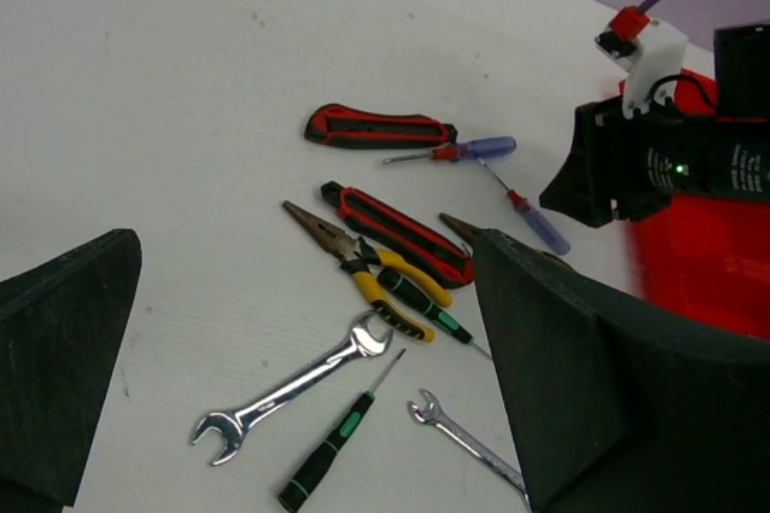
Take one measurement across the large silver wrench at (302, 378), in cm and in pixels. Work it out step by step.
Real span ≈ 13.5 cm
Endpoints: (220, 435), (370, 331)
Apparent span = √((370 − 220)² + (435 − 331)²) = 183 px
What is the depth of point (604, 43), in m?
0.416
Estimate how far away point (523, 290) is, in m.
0.113
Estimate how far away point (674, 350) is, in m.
0.066
